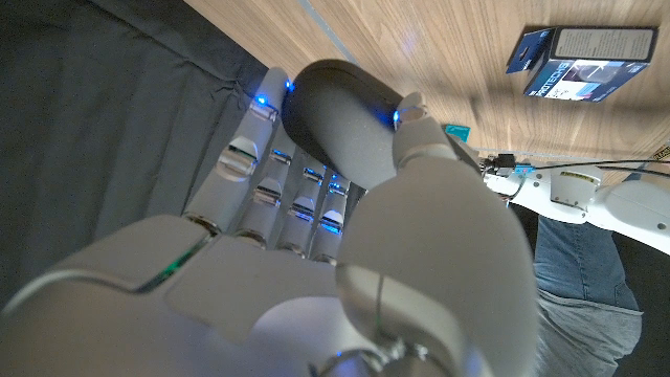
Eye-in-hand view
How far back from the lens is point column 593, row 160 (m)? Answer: Maybe 0.519m.
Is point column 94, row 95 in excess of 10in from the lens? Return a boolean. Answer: true
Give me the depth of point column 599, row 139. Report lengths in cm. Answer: Approximately 44.6cm.
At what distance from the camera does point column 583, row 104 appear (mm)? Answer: Approximately 372mm.
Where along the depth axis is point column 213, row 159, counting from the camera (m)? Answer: 0.681m or so.
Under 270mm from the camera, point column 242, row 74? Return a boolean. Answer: false
